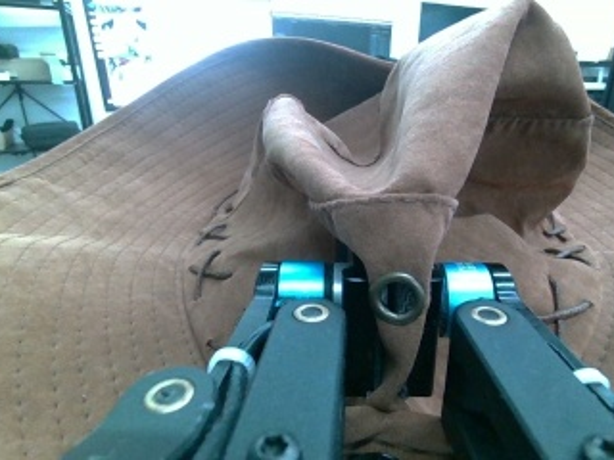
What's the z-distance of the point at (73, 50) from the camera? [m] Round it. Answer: Approx. 2.5m
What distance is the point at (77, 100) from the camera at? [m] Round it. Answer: Approx. 2.6m
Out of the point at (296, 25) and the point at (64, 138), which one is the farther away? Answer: The point at (64, 138)
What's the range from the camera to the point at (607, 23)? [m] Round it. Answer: Approx. 3.0m
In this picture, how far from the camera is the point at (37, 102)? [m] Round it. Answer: Approx. 2.7m
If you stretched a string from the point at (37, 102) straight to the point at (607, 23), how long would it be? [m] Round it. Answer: Approx. 4.0m
